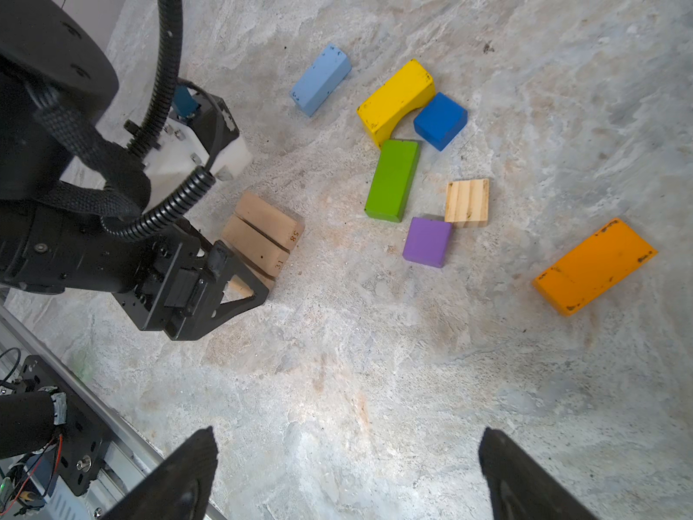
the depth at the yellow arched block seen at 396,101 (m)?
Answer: Its depth is about 0.241 meters.
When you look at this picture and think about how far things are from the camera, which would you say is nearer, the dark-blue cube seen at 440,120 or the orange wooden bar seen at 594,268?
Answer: The closer one is the orange wooden bar.
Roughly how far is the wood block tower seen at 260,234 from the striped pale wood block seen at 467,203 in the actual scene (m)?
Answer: Approximately 0.184 meters.
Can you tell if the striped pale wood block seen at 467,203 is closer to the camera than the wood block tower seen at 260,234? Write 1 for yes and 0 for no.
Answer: 1
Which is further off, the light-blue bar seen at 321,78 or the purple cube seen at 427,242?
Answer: The light-blue bar, I'd say.
